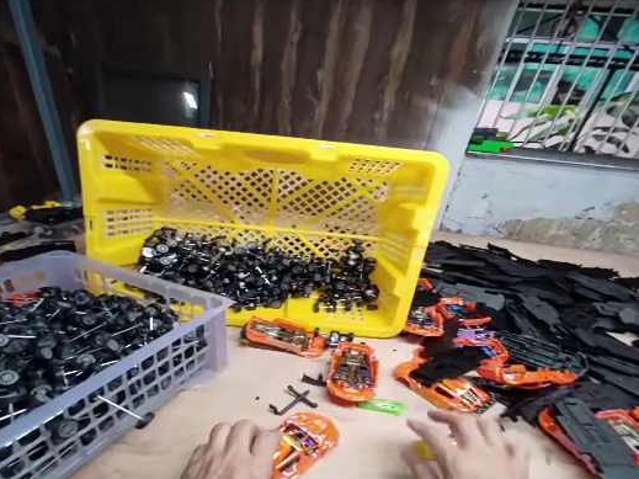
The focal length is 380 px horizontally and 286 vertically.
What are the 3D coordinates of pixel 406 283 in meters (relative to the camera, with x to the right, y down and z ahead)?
(0.150, 0.101, 0.652)

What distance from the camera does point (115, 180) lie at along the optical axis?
2.246 feet

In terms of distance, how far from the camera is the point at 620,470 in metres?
0.40

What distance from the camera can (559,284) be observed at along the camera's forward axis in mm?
1061

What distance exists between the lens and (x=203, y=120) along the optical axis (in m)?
4.41

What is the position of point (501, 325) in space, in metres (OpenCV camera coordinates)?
(0.354, 0.224, 0.724)

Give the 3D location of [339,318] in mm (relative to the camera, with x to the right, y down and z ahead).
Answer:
(39, 200, 709)

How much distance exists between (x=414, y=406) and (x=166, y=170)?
0.76m

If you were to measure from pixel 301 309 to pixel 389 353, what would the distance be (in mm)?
197

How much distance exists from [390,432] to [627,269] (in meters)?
1.56

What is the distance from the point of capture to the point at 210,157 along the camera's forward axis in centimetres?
80.3

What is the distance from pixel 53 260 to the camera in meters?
0.63

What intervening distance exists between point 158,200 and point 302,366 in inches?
22.41

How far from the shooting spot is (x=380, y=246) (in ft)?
2.74

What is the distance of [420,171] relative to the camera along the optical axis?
0.65m

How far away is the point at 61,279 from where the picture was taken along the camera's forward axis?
0.65 meters
